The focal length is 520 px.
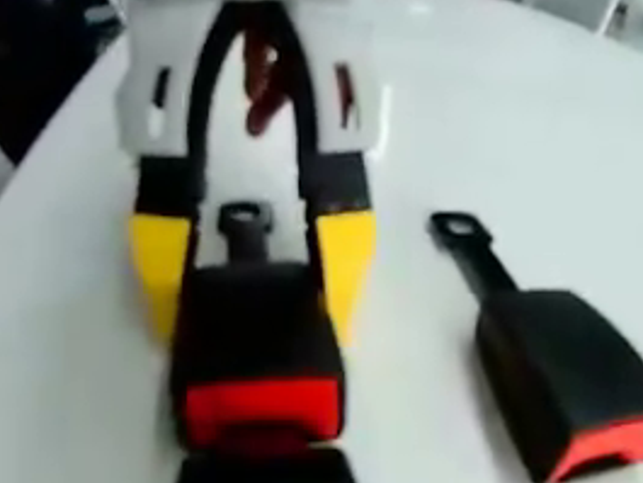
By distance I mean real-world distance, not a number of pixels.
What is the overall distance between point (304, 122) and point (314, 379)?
9.5cm

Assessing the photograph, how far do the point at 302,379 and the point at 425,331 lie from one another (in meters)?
0.08

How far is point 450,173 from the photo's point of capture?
31.7 cm

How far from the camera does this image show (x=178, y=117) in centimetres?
16.9

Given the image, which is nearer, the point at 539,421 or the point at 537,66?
the point at 539,421

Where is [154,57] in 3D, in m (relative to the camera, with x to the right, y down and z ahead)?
(-0.056, -0.067, 0.167)

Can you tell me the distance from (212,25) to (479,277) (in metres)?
0.15

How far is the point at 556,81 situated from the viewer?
1.921 ft

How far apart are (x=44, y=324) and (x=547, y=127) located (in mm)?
414

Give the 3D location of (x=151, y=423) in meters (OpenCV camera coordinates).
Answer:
(-0.055, 0.059, 0.154)

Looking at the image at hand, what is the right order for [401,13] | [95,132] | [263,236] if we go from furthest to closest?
[401,13] → [95,132] → [263,236]

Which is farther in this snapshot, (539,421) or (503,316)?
(503,316)

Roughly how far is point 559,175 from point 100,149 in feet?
1.07

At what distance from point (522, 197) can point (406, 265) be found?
116mm

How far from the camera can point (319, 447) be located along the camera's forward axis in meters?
0.12

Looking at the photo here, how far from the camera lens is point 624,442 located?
0.13 m

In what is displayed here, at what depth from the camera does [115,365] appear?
0.17 meters

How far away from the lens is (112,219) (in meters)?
0.26

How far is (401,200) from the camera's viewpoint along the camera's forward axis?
0.930 feet

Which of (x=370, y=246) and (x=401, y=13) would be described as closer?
(x=370, y=246)

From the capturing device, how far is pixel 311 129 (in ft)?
0.59

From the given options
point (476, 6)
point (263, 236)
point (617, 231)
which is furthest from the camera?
point (476, 6)

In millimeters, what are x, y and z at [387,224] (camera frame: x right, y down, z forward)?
(33, -9, 260)
